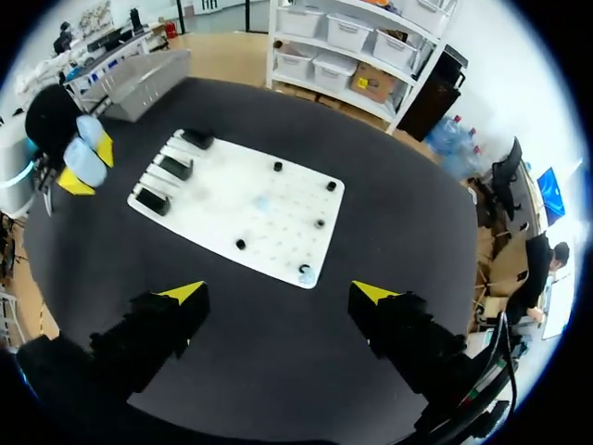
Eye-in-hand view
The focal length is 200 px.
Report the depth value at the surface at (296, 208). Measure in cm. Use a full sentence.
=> The z-distance from the camera to the surface at (296, 208) is 25.5 centimeters.
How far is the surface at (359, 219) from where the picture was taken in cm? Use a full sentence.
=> From the viewpoint of this photo, the surface at (359, 219) is 26.5 centimeters away.
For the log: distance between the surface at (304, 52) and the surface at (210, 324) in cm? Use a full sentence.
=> The surface at (304, 52) and the surface at (210, 324) are 175.9 centimeters apart.
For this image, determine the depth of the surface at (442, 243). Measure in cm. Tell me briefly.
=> The surface at (442, 243) is at a depth of 26.8 centimeters.
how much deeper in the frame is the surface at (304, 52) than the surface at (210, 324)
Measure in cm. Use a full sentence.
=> Along the optical axis, the surface at (304, 52) is offset behind the surface at (210, 324) by 96.7 centimeters.
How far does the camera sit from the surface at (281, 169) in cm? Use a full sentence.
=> The range from the camera to the surface at (281, 169) is 26.8 centimeters.
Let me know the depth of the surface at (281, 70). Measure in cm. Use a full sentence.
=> The surface at (281, 70) appears at a camera distance of 134.0 centimeters.
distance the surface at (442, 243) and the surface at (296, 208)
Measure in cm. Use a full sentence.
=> The actual distance between the surface at (442, 243) and the surface at (296, 208) is close to 27.6 centimeters.
